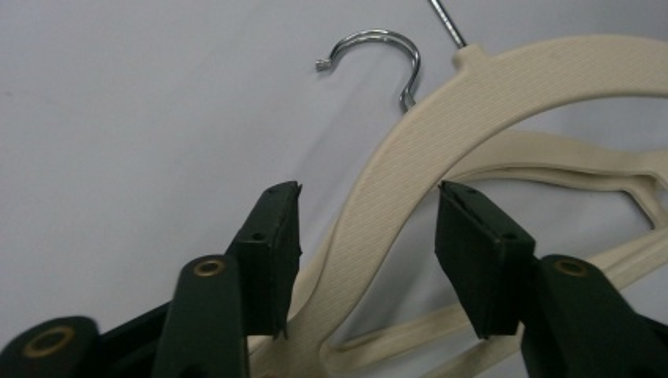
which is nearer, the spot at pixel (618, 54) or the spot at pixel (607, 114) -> The spot at pixel (618, 54) is closer.
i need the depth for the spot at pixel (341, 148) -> The depth is 16.4 cm.
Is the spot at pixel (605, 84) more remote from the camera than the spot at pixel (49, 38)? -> no
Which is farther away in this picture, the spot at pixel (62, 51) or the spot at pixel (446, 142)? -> I think the spot at pixel (62, 51).
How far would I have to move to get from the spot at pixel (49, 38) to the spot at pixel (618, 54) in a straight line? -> Around 28.9 cm.
